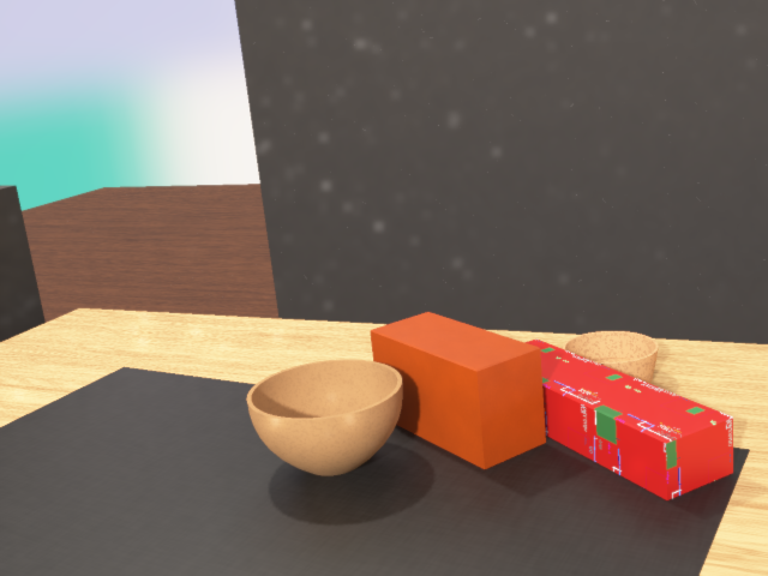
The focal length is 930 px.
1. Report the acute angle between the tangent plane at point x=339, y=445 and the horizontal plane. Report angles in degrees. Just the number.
70
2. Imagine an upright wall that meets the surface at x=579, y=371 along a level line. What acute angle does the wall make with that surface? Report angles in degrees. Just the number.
90
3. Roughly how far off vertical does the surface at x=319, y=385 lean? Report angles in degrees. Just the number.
14
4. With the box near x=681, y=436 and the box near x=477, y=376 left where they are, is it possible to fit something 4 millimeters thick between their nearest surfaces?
Yes
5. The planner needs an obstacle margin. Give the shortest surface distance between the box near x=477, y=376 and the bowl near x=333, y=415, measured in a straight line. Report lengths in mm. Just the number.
9
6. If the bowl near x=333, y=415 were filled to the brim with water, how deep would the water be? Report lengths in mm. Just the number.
39
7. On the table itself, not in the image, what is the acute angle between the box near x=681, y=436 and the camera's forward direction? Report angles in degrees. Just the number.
26
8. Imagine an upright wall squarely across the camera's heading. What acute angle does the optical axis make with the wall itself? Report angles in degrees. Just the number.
74
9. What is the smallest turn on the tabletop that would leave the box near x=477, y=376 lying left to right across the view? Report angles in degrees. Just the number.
56
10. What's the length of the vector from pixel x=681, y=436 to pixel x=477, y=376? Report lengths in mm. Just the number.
101
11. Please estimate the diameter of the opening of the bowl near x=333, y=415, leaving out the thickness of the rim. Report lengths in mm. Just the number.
78
